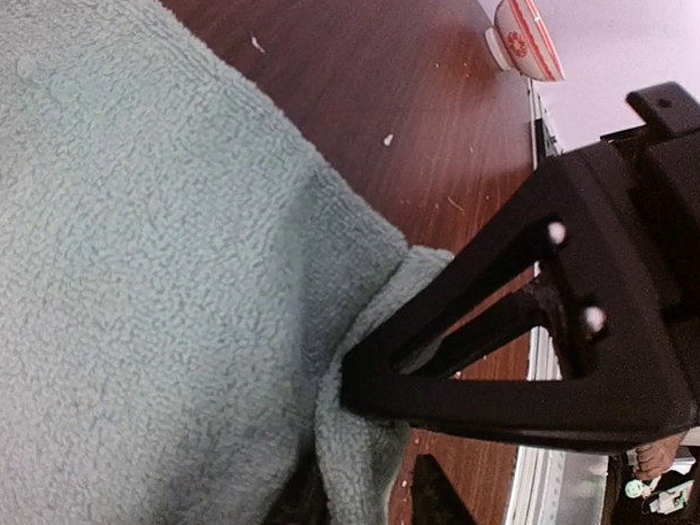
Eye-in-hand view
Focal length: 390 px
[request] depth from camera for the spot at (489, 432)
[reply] 7.8 cm
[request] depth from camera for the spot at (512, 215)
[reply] 8.9 cm
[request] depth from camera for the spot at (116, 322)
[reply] 6.7 cm
